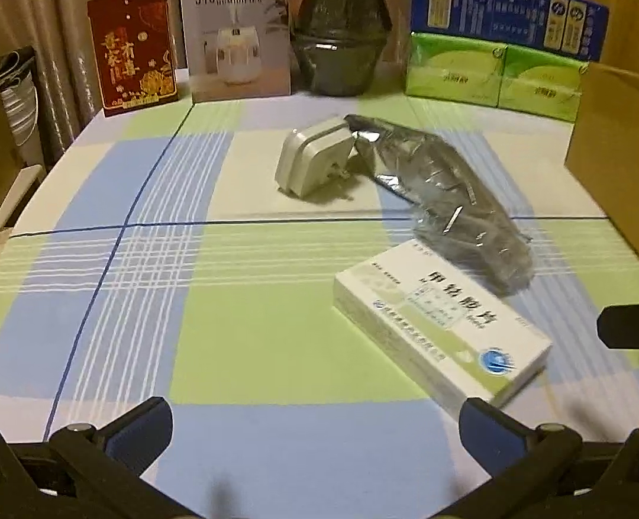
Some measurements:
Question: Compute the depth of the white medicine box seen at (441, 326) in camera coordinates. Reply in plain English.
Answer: 22.9 centimeters, roughly.

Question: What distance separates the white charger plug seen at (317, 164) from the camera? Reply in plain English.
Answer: That's 34.1 centimeters.

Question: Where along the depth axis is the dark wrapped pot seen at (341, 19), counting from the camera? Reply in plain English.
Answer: It's 47.6 centimeters away.

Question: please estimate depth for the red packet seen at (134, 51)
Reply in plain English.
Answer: Around 47.4 centimeters.

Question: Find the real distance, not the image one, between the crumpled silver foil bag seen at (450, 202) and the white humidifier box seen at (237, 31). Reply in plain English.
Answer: roughly 36.1 centimeters

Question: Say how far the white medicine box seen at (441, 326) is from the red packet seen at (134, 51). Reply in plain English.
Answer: I'd say 48.5 centimeters.

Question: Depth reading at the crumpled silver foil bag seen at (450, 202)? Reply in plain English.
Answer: 29.0 centimeters or so.

